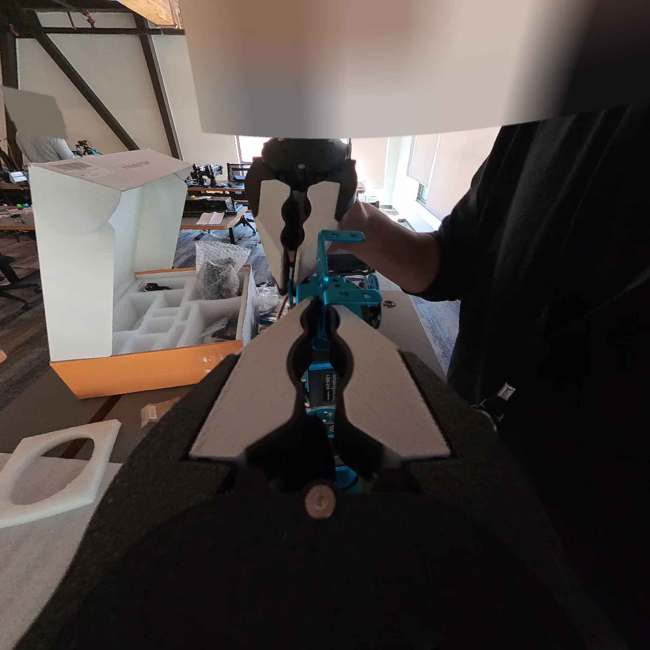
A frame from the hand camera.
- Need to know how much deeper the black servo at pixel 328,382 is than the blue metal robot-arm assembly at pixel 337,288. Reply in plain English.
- Compared with the blue metal robot-arm assembly at pixel 337,288, the black servo at pixel 328,382 is farther from the lens by 26 millimetres.
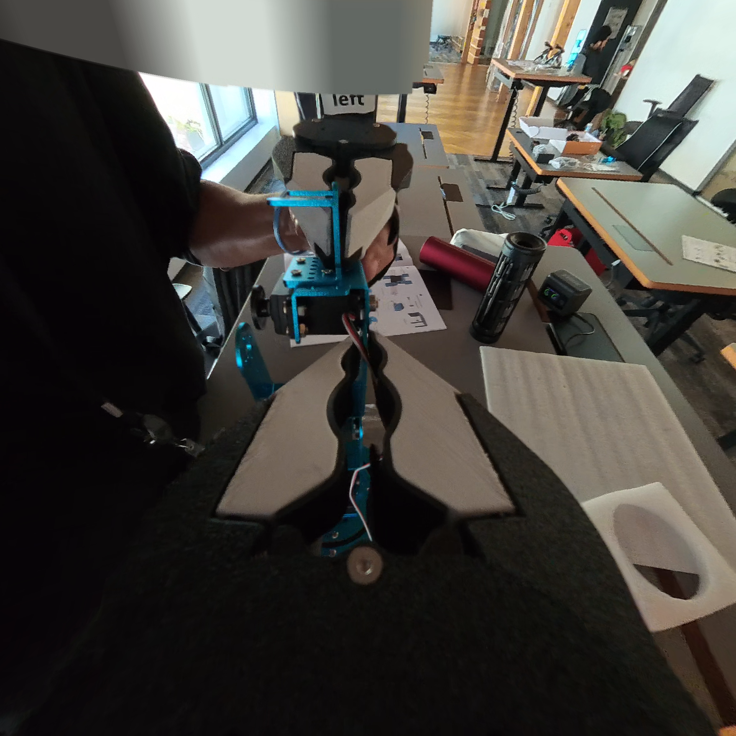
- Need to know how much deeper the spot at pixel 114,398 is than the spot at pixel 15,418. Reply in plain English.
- Compared with the spot at pixel 15,418, the spot at pixel 114,398 is farther from the lens by 73 millimetres.
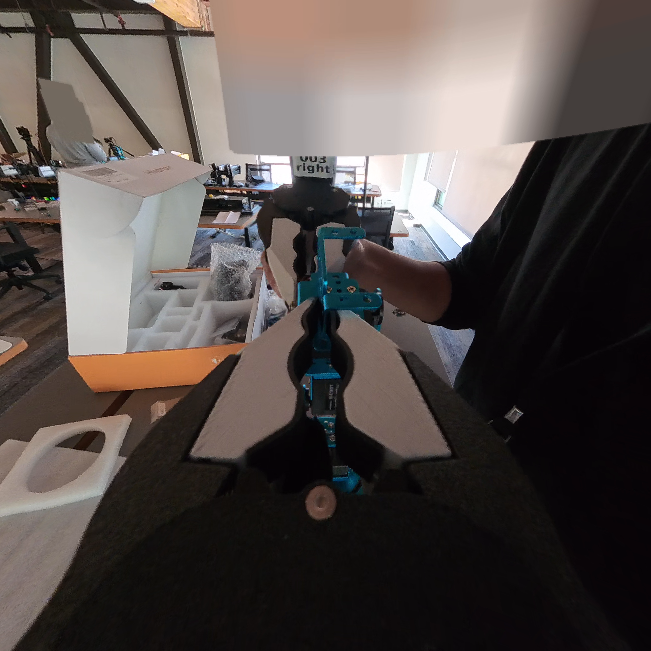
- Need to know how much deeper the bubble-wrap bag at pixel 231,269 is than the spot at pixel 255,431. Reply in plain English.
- Compared with the spot at pixel 255,431, the bubble-wrap bag at pixel 231,269 is farther from the lens by 584 millimetres.
